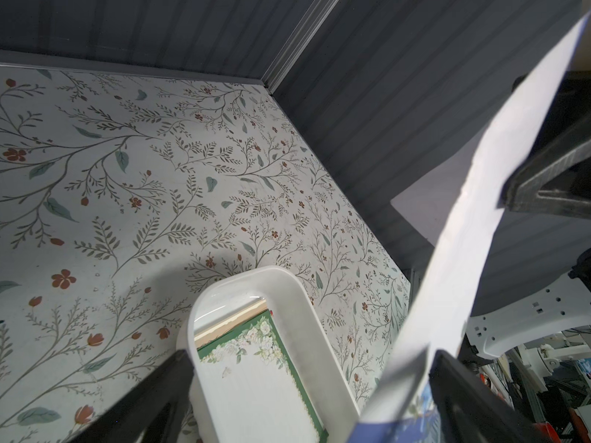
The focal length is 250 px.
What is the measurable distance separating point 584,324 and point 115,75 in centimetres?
78.2

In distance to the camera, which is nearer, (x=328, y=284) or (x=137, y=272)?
(x=137, y=272)

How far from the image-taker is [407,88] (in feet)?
2.058

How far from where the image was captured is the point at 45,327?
8.60 inches

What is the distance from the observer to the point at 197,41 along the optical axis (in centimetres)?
50.0

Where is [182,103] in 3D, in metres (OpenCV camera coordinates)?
(-0.201, -0.198, 0.457)

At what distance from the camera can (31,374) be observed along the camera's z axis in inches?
7.94

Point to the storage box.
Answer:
(247, 274)

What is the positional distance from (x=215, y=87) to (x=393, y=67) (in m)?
0.445

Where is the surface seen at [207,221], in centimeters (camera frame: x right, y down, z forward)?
(-12.8, 0.0, 37.1)

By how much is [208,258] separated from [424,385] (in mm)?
304

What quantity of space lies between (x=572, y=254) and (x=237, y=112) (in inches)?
35.34

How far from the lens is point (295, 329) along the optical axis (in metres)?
0.341

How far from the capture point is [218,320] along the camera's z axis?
0.308m

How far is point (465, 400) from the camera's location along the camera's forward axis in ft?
0.233

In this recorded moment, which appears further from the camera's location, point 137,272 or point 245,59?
point 245,59

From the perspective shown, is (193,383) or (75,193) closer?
(193,383)

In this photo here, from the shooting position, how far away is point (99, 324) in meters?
0.241
